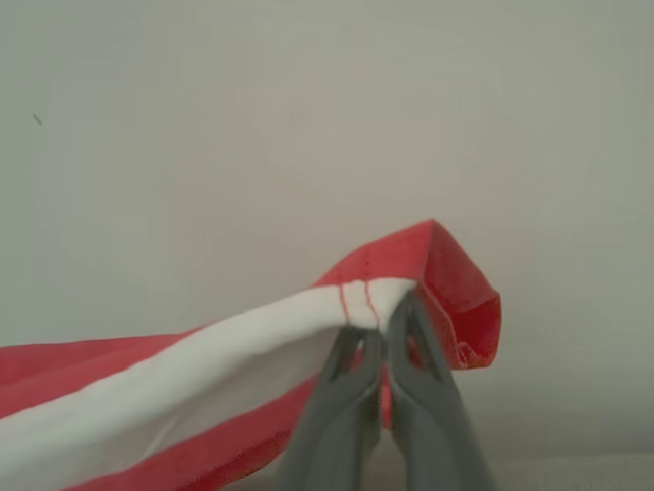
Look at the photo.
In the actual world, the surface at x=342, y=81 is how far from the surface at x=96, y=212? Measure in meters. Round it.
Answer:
It's about 0.25 meters.
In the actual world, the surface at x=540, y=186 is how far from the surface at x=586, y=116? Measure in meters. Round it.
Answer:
It's about 0.05 meters.
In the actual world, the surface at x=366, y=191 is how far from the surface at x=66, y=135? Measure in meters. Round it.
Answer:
It's about 0.24 meters.
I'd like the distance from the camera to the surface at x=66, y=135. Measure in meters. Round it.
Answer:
I'd say 0.43 meters.
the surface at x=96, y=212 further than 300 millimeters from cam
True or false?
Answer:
true
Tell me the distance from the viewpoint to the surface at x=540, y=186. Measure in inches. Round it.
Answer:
Its depth is about 13 inches.
